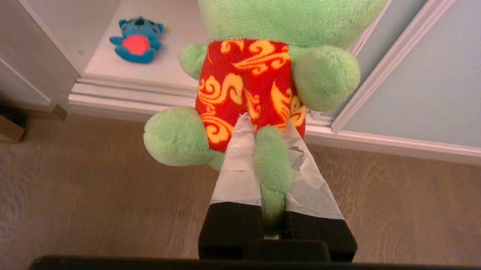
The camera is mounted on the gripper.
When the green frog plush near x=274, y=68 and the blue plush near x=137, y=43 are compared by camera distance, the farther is the blue plush.
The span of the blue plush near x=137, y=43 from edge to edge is 12.5cm.
